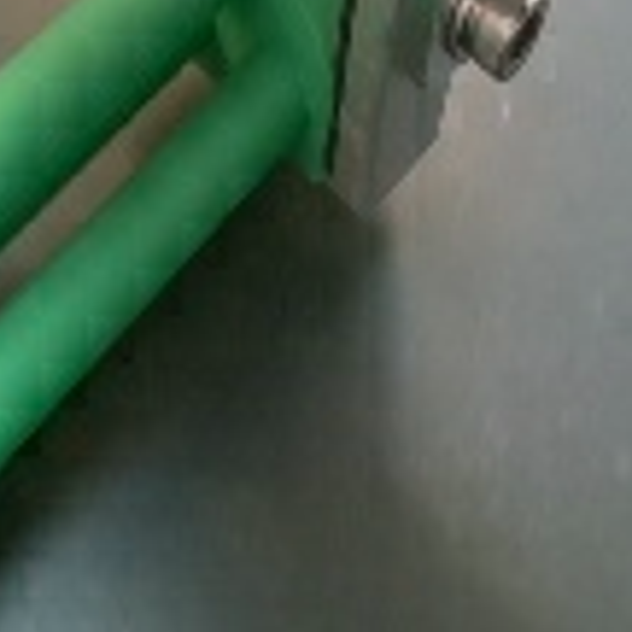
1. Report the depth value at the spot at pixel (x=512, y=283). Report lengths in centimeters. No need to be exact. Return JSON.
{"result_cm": 16}
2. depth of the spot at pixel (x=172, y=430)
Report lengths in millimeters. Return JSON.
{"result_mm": 139}
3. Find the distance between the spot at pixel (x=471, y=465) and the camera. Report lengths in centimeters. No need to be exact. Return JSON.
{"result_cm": 14}
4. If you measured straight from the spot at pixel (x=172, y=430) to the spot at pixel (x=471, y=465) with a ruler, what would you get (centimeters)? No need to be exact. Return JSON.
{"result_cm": 4}
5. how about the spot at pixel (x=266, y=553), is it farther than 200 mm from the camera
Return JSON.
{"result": false}
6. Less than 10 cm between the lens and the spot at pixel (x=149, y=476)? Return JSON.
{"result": false}
